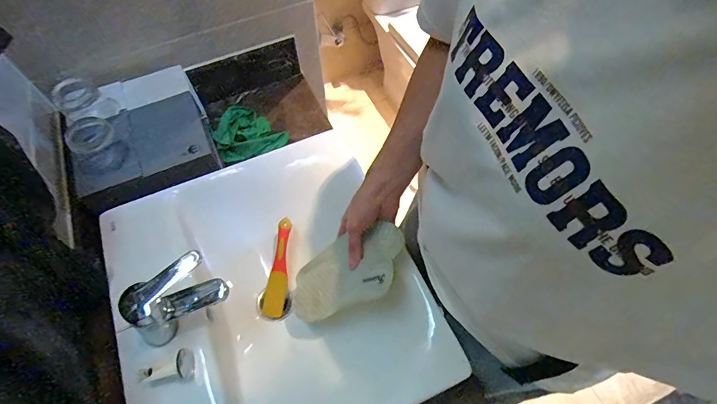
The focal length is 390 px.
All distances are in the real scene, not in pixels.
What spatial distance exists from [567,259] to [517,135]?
0.08 m

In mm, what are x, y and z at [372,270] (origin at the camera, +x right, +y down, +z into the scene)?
(19, 94, 534)

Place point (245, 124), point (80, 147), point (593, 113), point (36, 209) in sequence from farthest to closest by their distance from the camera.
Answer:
point (245, 124), point (80, 147), point (36, 209), point (593, 113)

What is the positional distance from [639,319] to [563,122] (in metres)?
0.11

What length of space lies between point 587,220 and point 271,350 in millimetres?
511

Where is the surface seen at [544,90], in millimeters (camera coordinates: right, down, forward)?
(103, -62, 215)

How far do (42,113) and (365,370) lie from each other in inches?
25.77

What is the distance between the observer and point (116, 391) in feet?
1.83

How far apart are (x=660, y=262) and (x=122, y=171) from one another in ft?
2.35

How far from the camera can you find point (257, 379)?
54.1cm

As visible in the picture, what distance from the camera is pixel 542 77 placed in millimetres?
214

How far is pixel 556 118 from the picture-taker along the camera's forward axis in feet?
0.69

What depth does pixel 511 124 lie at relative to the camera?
23.2cm

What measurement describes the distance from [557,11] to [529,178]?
8.9 centimetres

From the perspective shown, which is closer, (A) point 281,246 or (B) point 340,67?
(A) point 281,246

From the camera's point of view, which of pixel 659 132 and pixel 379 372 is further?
pixel 379 372

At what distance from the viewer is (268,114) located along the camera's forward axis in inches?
34.85

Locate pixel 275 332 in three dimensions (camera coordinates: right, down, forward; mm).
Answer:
(-133, 210, 621)

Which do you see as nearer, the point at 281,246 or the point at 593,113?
the point at 593,113

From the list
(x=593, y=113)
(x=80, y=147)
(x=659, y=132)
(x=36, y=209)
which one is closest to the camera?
(x=659, y=132)

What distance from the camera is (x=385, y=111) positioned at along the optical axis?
1.76 metres

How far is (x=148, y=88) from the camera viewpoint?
0.79 meters

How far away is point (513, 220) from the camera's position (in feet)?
0.78
